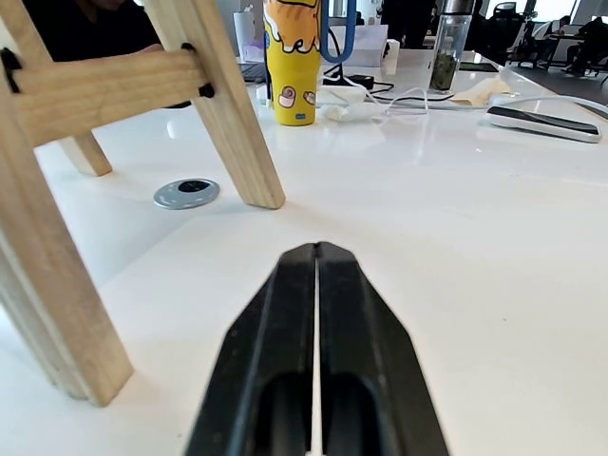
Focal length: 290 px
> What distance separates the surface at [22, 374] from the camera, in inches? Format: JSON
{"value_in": 5.1}
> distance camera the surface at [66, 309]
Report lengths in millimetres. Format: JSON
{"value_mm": 104}
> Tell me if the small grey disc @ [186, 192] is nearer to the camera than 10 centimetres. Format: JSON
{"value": false}
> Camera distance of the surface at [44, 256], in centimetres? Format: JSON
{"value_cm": 9.6}
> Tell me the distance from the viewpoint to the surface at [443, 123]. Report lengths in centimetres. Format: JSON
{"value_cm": 48.9}
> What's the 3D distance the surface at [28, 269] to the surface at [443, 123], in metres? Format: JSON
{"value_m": 0.551}
